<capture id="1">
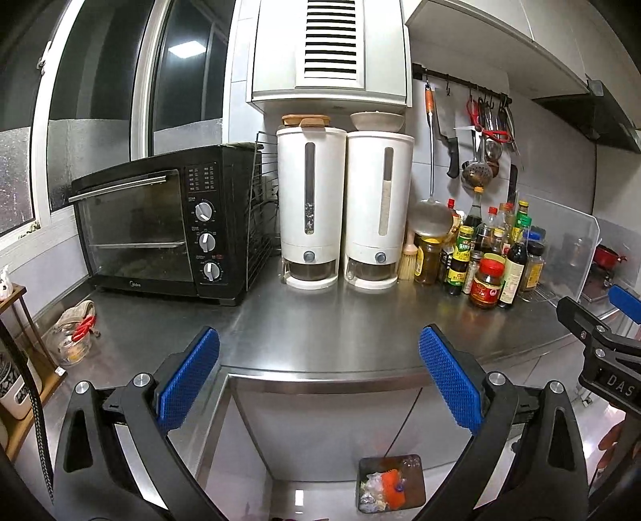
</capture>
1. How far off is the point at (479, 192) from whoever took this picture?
63 cm
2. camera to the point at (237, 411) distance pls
41 cm
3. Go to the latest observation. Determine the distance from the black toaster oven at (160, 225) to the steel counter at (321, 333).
42 cm
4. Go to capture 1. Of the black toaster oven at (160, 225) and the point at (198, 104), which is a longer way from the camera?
the point at (198, 104)
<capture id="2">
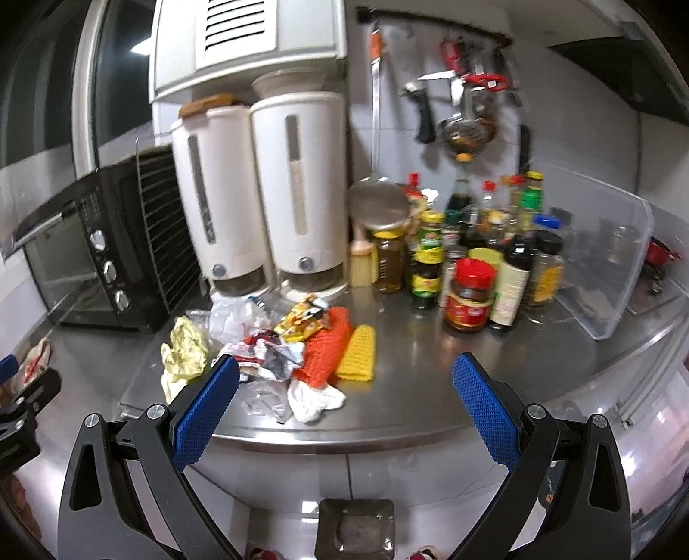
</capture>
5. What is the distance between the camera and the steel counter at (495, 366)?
35 cm
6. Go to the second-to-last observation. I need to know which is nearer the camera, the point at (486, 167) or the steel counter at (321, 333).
the steel counter at (321, 333)
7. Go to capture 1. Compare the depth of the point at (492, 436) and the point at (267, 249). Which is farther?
the point at (267, 249)
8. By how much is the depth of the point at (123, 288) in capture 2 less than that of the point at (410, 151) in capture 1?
13 cm
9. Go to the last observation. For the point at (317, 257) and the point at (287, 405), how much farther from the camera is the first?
16 cm
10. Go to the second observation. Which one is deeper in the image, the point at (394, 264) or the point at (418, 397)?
the point at (394, 264)
